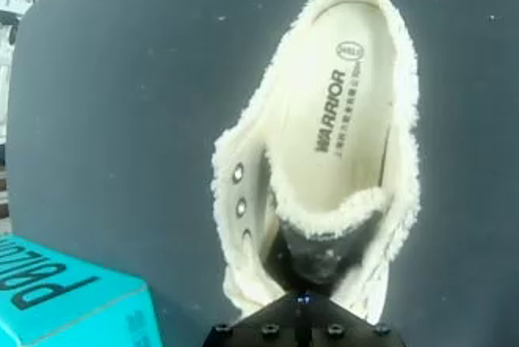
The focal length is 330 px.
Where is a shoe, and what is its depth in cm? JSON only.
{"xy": [342, 170], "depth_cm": 18.0}
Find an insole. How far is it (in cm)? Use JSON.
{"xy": [328, 143], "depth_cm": 18.3}
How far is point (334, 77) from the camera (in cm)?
18.9
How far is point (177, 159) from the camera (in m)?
0.27
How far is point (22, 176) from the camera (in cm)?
38.3
